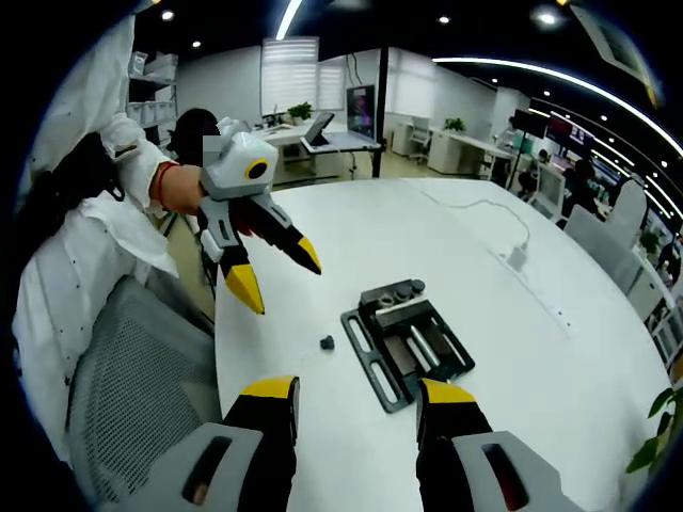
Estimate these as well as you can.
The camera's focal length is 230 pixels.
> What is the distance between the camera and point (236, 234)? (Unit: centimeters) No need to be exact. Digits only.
20
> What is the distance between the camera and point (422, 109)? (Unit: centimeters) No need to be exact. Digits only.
386
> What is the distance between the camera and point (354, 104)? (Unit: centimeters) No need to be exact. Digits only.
78
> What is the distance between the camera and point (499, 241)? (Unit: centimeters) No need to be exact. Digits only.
50
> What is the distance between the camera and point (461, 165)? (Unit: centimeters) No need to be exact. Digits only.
351
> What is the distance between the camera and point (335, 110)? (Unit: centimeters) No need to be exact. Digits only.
356
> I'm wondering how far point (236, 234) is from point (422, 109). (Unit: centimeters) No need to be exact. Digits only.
535
